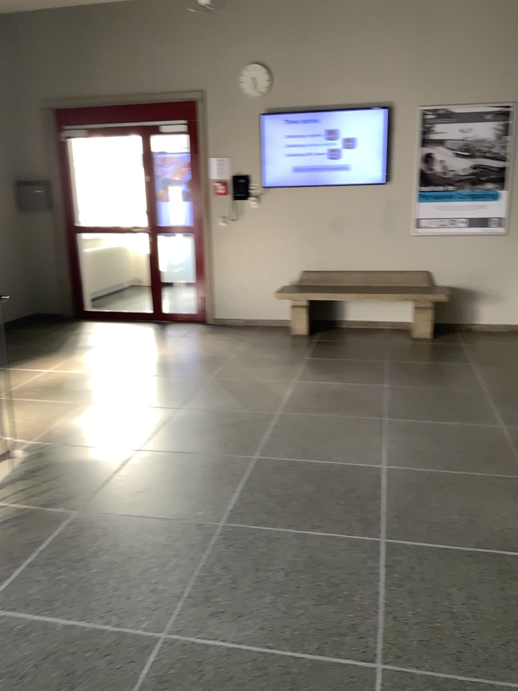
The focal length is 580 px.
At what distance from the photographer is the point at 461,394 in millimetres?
4059

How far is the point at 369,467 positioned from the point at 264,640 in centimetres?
132

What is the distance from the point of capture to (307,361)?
4.95 m

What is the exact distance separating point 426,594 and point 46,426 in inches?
101

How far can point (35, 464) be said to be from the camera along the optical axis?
3.16m

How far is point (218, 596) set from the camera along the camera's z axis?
81.2 inches

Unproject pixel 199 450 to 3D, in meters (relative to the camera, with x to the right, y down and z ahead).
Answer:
(-0.34, 0.61, 3.26)

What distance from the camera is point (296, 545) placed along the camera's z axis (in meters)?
2.35

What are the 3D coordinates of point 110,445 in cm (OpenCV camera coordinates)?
(-87, 59, 336)

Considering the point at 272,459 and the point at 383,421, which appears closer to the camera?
the point at 272,459

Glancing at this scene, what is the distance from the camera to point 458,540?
2355 millimetres

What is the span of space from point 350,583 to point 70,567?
108 centimetres

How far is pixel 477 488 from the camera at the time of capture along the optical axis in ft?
9.07

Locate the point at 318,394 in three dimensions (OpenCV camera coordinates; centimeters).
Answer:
(42, 36, 414)

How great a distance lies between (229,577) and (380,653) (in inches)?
24.4

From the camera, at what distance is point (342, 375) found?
455 cm

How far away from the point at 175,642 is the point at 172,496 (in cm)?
95

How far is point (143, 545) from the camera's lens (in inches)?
93.8

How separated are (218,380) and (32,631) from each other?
2705mm
